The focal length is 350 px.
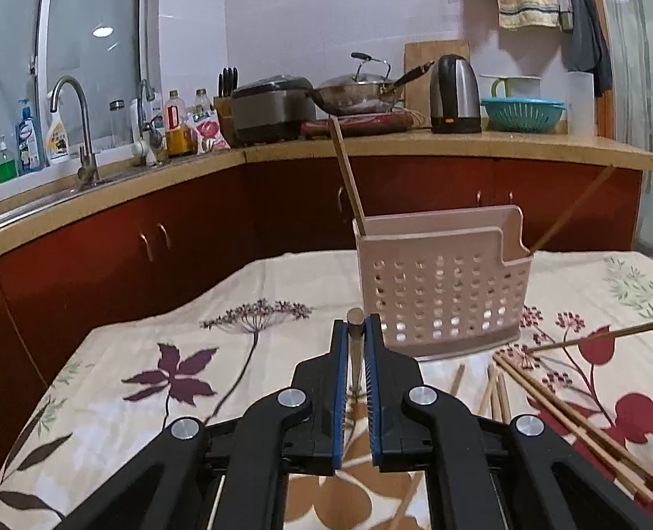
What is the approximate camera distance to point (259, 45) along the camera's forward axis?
1.413 metres

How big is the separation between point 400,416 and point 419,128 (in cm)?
123.6

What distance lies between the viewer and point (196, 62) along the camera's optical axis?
53.89 inches

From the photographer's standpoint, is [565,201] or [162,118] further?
[162,118]

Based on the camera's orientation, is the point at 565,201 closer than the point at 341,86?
Yes

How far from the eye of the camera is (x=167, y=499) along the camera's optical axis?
0.164ft

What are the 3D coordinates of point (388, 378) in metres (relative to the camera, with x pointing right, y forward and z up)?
(0.017, 0.092, -0.032)

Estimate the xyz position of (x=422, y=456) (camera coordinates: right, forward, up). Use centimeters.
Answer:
(2.1, 6.7, -4.4)

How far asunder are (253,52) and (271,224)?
39.89 inches

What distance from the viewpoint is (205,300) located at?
24.05 inches

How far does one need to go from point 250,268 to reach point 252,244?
423 mm

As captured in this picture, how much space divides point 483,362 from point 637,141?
1.501 meters

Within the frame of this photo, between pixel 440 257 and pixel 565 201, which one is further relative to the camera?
pixel 565 201

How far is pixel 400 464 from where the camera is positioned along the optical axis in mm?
68

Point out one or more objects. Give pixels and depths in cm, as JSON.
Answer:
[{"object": "sink tap", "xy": [87, 138], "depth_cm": 90.0}, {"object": "pink perforated utensil basket", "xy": [441, 293], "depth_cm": 31.9}, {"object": "wok", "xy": [357, 91], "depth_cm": 95.4}]

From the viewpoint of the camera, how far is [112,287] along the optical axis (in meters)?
0.665

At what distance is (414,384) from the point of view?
90 mm

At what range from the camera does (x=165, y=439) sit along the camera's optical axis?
66 mm
